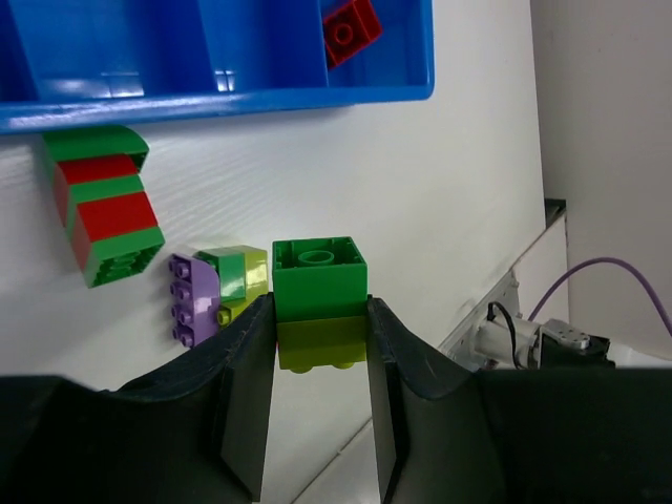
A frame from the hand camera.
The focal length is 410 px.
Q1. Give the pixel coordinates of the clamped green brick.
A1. x=318, y=275

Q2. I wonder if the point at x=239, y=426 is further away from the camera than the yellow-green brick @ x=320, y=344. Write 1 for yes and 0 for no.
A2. 0

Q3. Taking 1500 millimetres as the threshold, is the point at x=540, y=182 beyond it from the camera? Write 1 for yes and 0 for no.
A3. 0

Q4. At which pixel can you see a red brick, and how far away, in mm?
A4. x=350, y=29, 299 millimetres

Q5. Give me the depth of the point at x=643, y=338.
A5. 751 millimetres

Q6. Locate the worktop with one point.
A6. x=420, y=189

